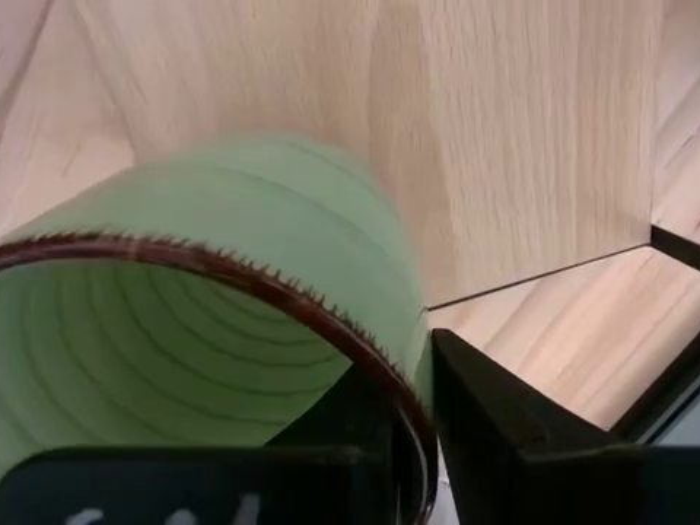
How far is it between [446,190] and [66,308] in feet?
0.439

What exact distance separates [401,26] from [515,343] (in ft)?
0.653

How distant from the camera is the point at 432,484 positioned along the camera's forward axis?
0.080m

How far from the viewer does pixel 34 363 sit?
11.0cm

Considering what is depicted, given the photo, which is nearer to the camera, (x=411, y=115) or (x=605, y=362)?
(x=411, y=115)

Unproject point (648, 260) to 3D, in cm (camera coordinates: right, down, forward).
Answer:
(18.3, -0.1, 27.8)

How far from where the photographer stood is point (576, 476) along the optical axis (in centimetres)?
4.6

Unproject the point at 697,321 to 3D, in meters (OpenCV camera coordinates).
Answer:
(0.235, 0.040, 0.304)

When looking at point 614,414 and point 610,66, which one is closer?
point 610,66

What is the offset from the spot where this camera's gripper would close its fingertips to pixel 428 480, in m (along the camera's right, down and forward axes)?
(-0.003, 0.018, -0.030)

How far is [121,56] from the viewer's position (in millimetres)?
154

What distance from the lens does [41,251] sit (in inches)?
2.70

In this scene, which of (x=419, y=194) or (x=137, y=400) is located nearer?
(x=137, y=400)

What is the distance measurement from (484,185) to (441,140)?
0.027m

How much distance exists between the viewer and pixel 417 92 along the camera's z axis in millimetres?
170

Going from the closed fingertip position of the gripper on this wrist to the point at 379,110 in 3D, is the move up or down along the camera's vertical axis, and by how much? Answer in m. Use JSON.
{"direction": "up", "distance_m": 0.074}

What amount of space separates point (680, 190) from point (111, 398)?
0.296 meters

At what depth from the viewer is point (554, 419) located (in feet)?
0.208

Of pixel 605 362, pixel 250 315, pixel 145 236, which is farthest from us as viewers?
pixel 605 362

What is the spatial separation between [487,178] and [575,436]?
14.2 cm

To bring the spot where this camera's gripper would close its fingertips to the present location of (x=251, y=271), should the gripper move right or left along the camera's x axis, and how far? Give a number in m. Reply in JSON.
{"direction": "left", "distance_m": 0.030}

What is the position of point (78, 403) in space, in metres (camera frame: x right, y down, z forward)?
(-0.065, 0.034, 0.115)

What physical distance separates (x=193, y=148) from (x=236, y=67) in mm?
31

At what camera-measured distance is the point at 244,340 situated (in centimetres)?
14.3

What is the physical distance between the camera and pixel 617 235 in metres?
0.204

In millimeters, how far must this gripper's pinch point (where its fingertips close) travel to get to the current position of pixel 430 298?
99

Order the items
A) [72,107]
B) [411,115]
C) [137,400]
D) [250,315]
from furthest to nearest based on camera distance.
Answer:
[72,107] > [411,115] > [250,315] > [137,400]
